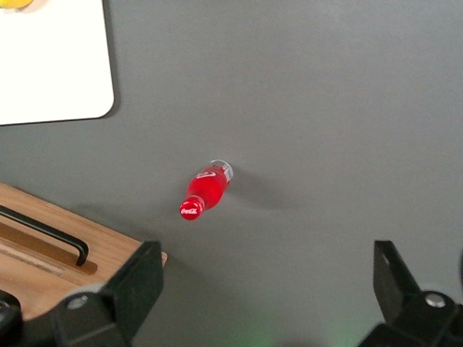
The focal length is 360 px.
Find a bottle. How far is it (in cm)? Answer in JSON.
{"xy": [208, 186], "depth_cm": 53.4}
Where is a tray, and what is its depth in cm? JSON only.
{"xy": [46, 58], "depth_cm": 61.8}
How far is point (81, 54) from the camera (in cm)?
61.8
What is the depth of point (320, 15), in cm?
62.1
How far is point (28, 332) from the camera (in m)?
0.093
